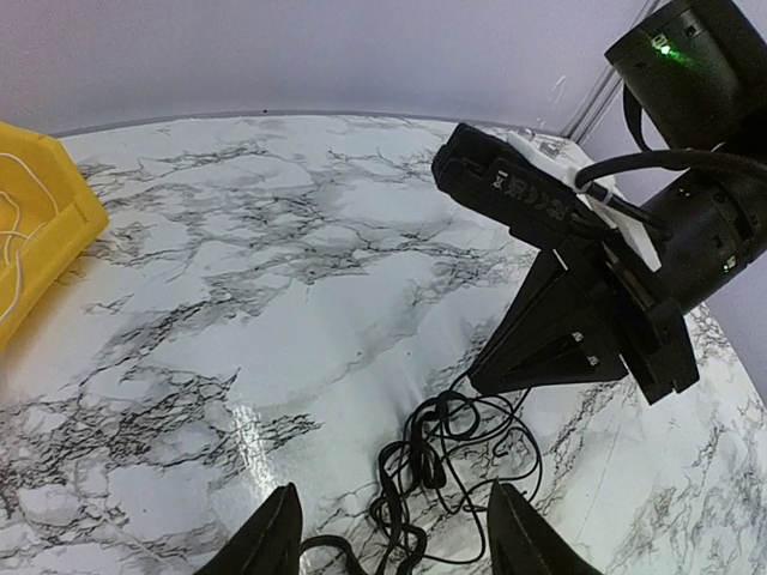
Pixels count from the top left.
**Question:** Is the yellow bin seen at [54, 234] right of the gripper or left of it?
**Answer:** left

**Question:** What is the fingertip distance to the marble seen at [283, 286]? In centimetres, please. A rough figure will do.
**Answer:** 20

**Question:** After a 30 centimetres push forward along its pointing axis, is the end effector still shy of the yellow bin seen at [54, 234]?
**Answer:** No.

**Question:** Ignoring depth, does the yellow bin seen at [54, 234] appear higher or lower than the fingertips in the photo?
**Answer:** Higher.

